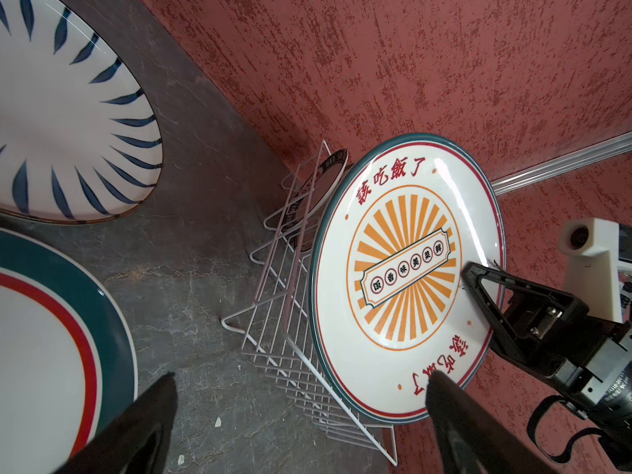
Where along the depth axis is the point at column 465, row 205, counting from the camera in centimeters? Leave out the unit. -> 23.7
Estimate the distance between the camera and the point at column 322, row 320. Give it in centimeters. Leave out the unit. -> 16.4
What's the as-the-crow-flies distance from the point at column 465, row 205 to the point at column 575, row 23 in centimeters? Leave out the unit. -> 50.0
Tell me whether the point at column 16, row 184 is closer to the camera than the point at column 180, row 446. (yes/no) -> Yes.
Camera-to-point at column 393, row 175 range in centimeters? Leave out the unit. -> 19.6
How much distance separates the camera from the point at column 575, row 23 in centimeters? Leave out the unit. -> 47.4
the depth at the point at column 247, row 18 in centimeters? Leave out the unit. -> 40.6
